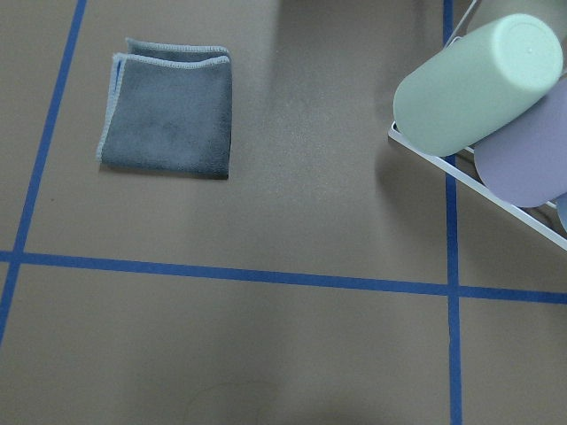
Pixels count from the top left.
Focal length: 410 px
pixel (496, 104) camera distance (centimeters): 26.5
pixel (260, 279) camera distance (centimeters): 37.4
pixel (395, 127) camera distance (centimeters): 41.1
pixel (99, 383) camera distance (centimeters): 35.0
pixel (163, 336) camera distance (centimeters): 36.1
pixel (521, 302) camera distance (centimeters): 37.2
